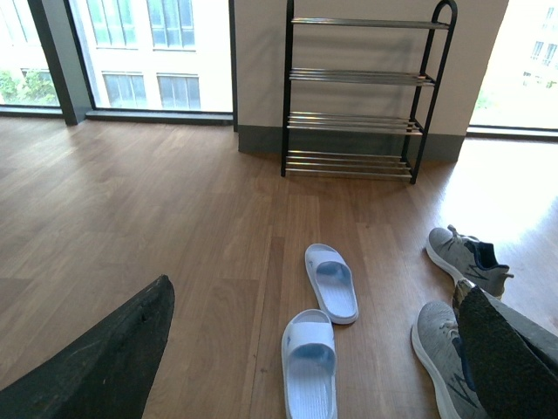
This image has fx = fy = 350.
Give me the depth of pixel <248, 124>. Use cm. Approximately 143 centimeters
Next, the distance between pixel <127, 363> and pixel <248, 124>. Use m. Approximately 1.41 meters
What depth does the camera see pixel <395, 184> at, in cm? Approximately 126 centimeters
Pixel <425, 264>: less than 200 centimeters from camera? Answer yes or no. Yes
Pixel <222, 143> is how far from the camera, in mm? Approximately 1601 millimeters
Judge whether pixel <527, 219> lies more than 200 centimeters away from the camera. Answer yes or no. No
